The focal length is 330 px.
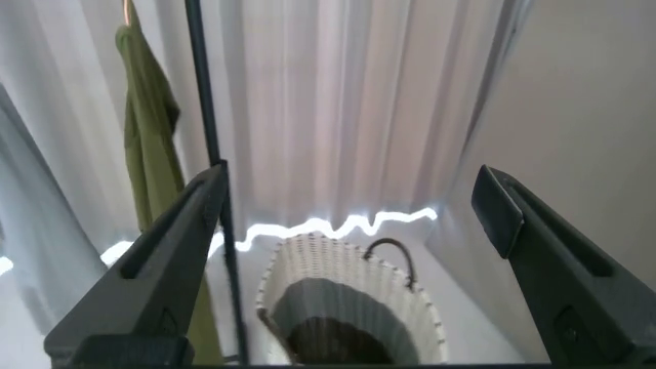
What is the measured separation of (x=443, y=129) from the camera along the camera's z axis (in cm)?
157.9

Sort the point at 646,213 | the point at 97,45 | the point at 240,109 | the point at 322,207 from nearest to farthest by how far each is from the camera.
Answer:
the point at 646,213 < the point at 97,45 < the point at 240,109 < the point at 322,207

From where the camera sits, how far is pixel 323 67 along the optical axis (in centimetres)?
122.8

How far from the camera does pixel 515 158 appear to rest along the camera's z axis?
3.796ft

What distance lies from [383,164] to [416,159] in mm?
180

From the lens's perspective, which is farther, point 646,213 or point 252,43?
point 252,43

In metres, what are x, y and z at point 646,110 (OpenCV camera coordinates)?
(0.778, -0.176, 0.794)

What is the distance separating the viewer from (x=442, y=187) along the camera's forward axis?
5.779 ft

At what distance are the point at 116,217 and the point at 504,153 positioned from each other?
153.5 cm

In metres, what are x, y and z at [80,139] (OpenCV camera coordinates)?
(-0.848, -0.147, 1.123)

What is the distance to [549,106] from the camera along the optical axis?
103.5 centimetres

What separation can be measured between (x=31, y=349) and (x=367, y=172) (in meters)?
1.380

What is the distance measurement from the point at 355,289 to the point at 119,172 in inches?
38.09

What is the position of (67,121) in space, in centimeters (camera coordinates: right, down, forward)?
(-85.8, -20.2, 107.7)

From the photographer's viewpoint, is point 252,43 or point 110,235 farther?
point 110,235

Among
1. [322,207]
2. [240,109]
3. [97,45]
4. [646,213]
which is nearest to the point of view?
[646,213]

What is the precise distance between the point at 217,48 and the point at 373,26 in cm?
55.9

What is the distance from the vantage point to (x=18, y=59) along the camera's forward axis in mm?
949

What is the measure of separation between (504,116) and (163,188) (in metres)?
1.186

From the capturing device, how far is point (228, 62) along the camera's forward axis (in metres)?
1.120

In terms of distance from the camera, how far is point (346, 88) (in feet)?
4.288

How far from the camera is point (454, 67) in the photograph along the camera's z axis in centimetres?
139.5

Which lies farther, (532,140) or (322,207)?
(322,207)
